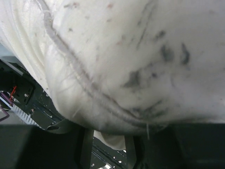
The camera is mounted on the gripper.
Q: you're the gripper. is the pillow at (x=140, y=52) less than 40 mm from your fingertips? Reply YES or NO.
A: NO
